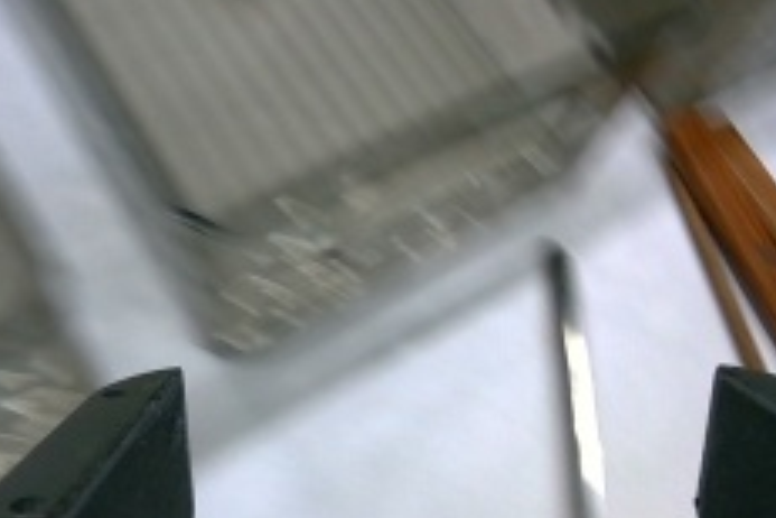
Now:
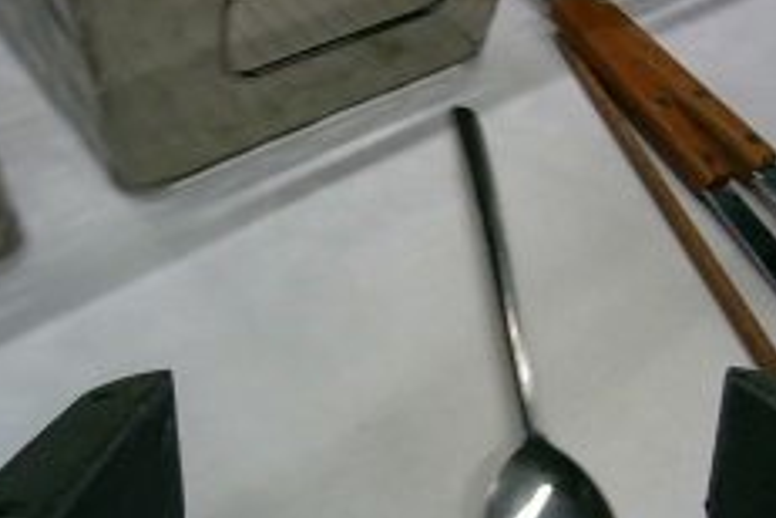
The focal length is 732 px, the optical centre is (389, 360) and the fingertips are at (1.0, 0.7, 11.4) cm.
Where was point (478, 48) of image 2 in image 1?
[575, 161]
